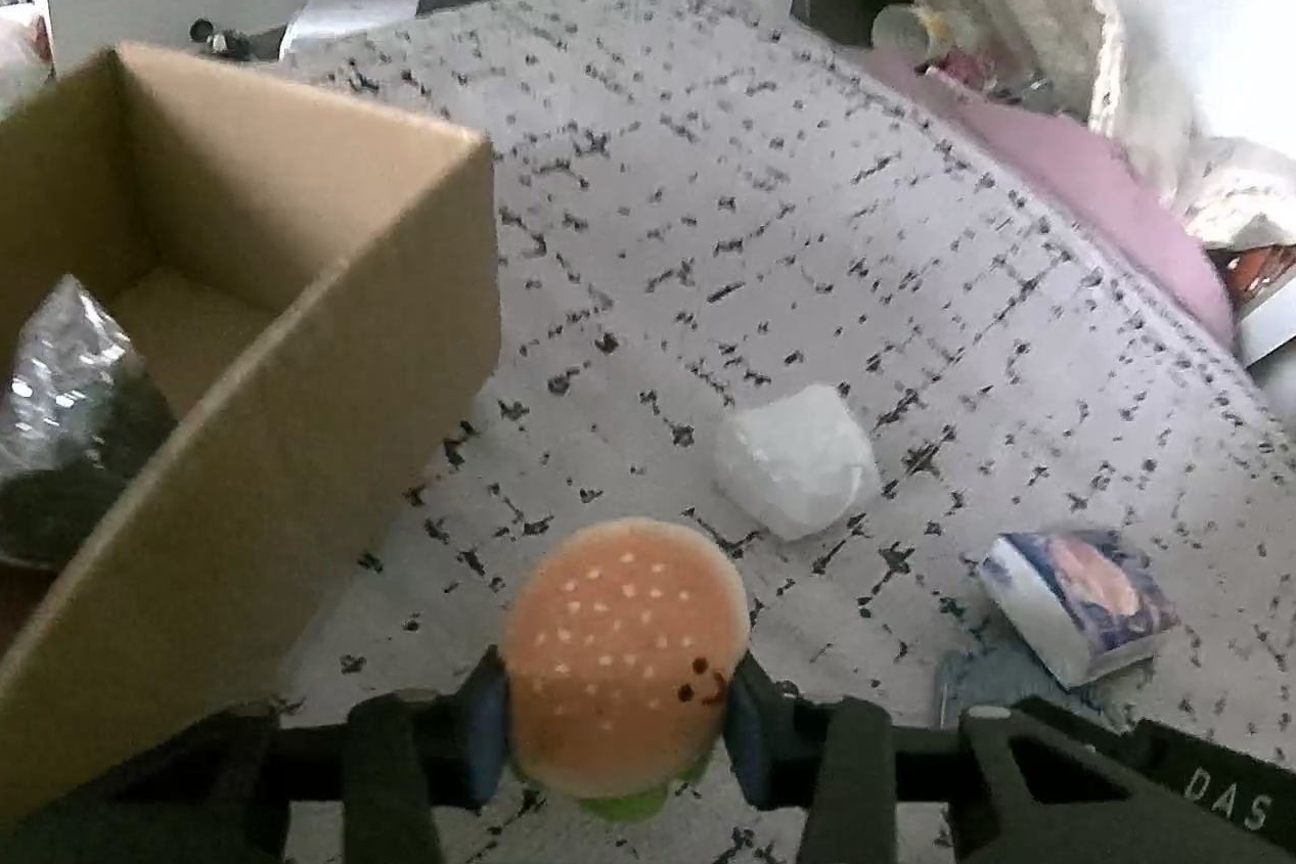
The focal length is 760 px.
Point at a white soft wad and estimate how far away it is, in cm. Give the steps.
Pixel: (794, 460)
Edge pixels: (722, 490), (869, 441)
Apparent size = √((869 − 722)² + (490 − 441)²) = 155 px
Actual size ≈ 4.7 cm
Distance from the camera = focal length × actual size ÷ apparent size = 760 × 4.7 ÷ 155 = 23.0 cm
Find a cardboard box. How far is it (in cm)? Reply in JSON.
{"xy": [385, 291], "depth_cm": 14.0}
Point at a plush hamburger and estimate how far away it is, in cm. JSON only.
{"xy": [625, 649], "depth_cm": 12.0}
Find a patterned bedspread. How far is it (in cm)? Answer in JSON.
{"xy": [784, 210], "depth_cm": 31.5}
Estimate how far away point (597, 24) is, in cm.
38.0
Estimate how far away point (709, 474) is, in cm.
23.4
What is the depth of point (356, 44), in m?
0.331
